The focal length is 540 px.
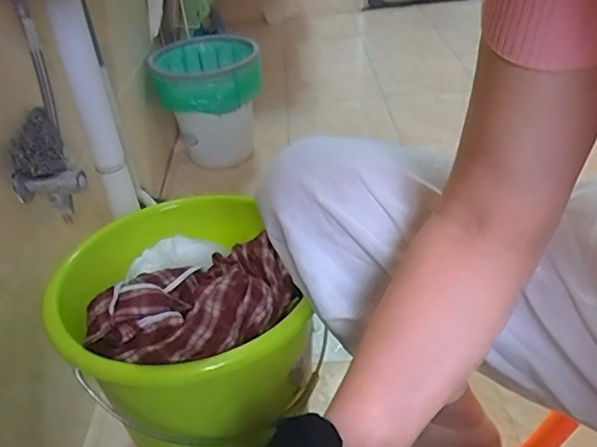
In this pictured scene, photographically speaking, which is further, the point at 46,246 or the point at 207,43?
the point at 207,43

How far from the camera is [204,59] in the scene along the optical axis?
133.0 centimetres

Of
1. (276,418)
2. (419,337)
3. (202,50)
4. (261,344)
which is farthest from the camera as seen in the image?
(202,50)

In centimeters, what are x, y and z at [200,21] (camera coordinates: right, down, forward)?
(-26.2, -54.3, 145.6)

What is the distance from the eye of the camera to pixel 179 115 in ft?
4.005

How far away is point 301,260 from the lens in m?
0.458

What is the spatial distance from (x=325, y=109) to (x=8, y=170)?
110.4 cm

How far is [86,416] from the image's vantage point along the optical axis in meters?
0.828

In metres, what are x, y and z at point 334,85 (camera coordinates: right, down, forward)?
(0.115, -0.447, 1.757)

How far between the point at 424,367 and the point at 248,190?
3.568 feet

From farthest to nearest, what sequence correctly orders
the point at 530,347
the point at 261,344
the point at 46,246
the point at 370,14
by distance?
the point at 370,14
the point at 46,246
the point at 261,344
the point at 530,347

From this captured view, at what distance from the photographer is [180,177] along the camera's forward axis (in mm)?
1367

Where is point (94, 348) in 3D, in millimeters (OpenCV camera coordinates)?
(-201, 123, 534)

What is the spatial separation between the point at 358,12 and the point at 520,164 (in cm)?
224.7

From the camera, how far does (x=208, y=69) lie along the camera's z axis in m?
1.309

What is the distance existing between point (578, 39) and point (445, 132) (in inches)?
53.74

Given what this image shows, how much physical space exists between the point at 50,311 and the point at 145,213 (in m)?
0.190

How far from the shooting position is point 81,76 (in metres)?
0.872

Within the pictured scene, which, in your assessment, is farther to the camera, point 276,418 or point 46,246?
point 46,246

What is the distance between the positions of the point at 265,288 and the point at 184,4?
3.459ft

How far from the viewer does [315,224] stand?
1.489ft

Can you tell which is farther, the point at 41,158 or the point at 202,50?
the point at 202,50

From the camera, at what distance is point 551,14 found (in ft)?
0.853
